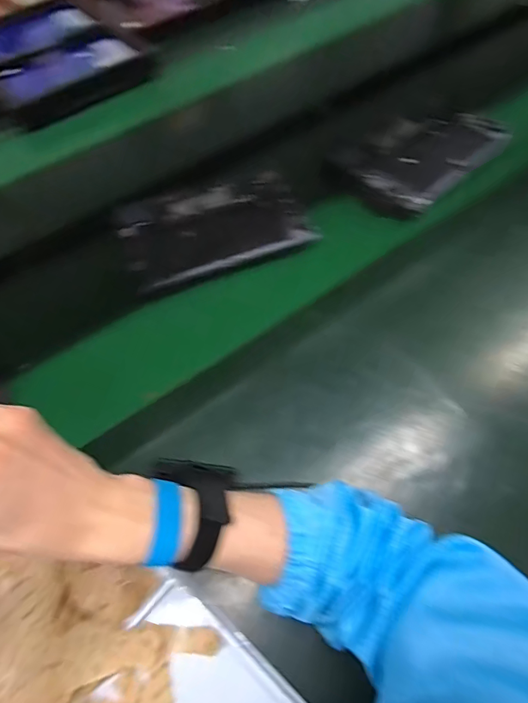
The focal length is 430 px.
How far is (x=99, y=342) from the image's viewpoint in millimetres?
551

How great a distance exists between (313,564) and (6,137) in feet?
3.065

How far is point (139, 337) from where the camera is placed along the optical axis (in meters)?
0.568

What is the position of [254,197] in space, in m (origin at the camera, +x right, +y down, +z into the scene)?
(-0.015, -0.232, 0.646)

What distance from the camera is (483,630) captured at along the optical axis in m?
0.258

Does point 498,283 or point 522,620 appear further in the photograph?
point 498,283

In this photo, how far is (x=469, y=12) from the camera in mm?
1072

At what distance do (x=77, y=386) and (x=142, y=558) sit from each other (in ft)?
1.109

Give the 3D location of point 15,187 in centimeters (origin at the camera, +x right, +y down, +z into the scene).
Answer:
(-45.6, -30.2, 77.7)

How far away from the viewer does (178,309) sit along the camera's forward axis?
57.9 cm

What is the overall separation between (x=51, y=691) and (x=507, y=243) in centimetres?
107.1

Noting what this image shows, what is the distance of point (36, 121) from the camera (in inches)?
32.84

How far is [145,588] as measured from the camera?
39.3cm

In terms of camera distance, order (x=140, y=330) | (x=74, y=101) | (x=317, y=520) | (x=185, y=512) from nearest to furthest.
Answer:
(x=185, y=512)
(x=317, y=520)
(x=140, y=330)
(x=74, y=101)

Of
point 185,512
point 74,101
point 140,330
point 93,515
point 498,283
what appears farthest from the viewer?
point 498,283

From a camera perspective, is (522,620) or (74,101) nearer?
(522,620)

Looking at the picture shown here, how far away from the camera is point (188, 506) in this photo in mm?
288

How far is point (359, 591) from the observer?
0.305 m

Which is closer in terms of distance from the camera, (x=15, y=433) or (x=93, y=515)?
(x=15, y=433)

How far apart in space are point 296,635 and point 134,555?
0.210 metres

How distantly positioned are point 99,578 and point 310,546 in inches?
8.51

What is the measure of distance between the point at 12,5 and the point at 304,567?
1.391 meters

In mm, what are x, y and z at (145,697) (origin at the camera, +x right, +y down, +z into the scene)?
(-101, 295, 360)
